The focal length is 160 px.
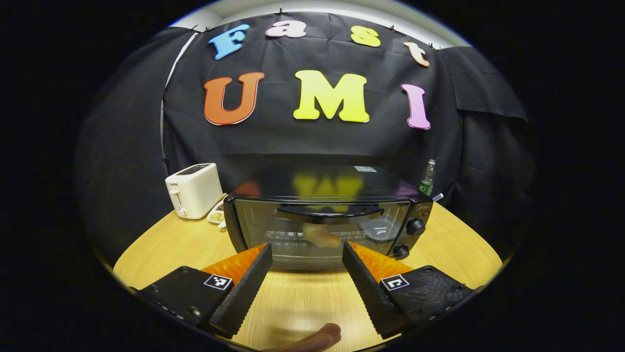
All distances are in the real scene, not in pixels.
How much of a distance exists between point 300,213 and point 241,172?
1.786 ft

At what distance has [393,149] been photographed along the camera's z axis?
2.039ft

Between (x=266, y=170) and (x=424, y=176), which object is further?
(x=424, y=176)

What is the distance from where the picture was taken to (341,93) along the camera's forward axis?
0.552 metres

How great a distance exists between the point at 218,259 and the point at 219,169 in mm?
485

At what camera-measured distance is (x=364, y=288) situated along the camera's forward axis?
78 mm

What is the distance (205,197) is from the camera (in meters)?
0.408

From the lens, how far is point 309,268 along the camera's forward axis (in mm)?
240

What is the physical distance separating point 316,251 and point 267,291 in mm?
132

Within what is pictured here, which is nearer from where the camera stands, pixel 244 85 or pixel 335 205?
pixel 335 205

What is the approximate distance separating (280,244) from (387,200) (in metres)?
0.174

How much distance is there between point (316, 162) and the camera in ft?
2.061

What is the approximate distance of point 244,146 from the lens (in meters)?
0.594

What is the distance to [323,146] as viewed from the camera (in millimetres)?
613

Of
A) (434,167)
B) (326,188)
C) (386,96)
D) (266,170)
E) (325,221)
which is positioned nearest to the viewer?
(325,221)

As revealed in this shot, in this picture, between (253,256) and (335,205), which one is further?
(335,205)

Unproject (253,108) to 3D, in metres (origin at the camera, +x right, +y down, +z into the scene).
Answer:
(-0.233, -0.332, 0.548)

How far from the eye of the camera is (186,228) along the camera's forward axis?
32.6 cm

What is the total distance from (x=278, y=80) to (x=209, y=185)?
540 millimetres

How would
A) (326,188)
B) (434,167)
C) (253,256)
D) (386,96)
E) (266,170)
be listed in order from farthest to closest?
1. (386,96)
2. (434,167)
3. (266,170)
4. (326,188)
5. (253,256)

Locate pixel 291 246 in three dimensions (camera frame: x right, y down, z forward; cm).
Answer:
(-2.9, 11.8, 22.1)

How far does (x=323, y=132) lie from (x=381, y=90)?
0.376 m

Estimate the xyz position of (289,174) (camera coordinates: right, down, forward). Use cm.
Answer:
(-3.9, -1.0, 28.8)
